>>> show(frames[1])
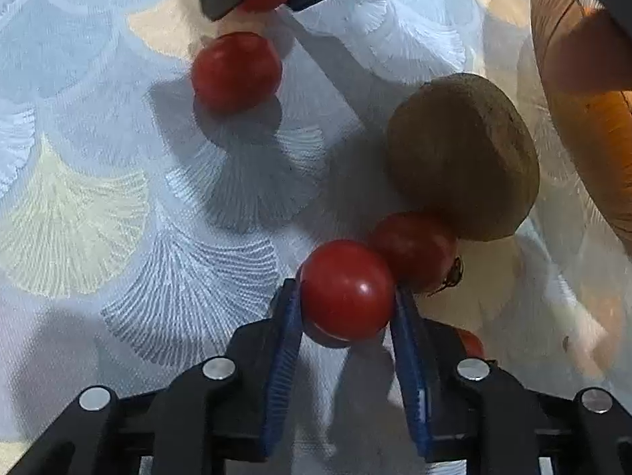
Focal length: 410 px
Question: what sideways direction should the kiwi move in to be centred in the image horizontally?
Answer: left

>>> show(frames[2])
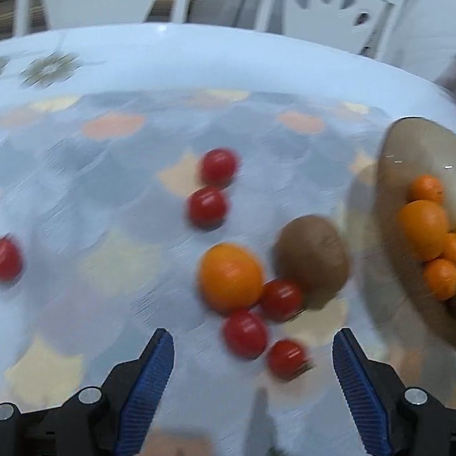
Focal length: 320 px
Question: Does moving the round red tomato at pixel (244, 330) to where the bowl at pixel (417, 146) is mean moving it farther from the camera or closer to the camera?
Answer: farther

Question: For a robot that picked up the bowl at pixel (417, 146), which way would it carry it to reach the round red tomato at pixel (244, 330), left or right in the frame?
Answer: left

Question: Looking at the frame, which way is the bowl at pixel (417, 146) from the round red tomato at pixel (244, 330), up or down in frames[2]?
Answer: up

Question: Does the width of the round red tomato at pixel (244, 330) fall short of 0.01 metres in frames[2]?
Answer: no

